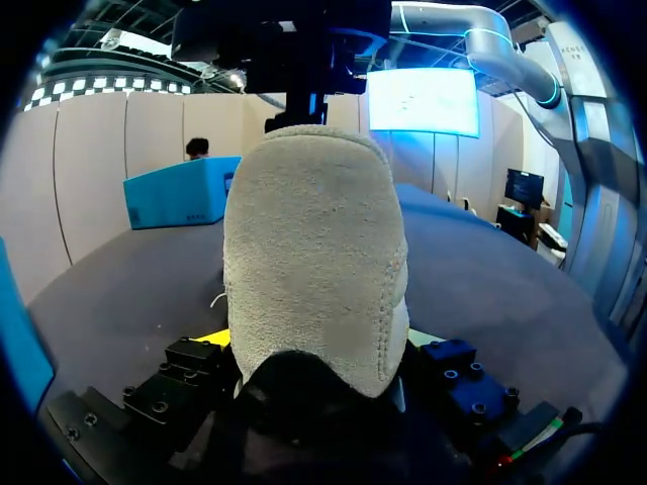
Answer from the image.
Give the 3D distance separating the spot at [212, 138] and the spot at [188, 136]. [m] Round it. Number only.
0.3
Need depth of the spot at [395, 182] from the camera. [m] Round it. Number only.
2.1
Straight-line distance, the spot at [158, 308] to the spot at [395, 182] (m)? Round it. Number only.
2.3
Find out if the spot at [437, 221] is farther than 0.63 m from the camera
Nope.
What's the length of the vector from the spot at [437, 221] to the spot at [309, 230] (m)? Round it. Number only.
0.4
